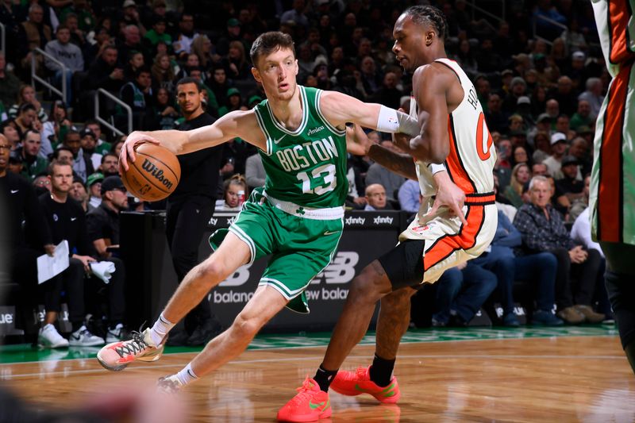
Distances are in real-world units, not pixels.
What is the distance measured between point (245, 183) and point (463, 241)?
202 inches

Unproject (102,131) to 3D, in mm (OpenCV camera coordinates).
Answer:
(-2920, -1090, 12289)

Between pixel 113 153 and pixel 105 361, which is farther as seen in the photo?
pixel 113 153

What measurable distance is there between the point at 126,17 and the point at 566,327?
26.4 ft

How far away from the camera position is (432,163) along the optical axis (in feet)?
14.5

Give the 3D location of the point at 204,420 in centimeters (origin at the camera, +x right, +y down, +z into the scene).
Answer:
(-53, 97, 420)

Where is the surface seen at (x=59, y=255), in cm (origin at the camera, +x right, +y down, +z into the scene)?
(-227, 39, 795)

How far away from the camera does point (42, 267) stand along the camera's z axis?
7.86m

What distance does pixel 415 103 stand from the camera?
4.79 metres

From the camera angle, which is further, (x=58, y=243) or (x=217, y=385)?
(x=58, y=243)

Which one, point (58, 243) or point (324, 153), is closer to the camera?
point (324, 153)

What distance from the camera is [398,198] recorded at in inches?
414

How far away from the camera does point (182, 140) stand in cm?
480

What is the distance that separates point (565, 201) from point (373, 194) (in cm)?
358

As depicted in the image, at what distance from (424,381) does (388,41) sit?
38.4ft

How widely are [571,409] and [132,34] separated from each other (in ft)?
33.7

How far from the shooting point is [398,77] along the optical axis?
49.6ft

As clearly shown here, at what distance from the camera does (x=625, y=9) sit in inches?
97.6

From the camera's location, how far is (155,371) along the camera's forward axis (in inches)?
245

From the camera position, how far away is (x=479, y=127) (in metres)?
4.79

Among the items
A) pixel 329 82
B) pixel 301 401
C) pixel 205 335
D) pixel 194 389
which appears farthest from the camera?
pixel 329 82

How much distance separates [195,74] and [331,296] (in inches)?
203

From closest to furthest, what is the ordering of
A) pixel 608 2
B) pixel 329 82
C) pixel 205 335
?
pixel 608 2 < pixel 205 335 < pixel 329 82
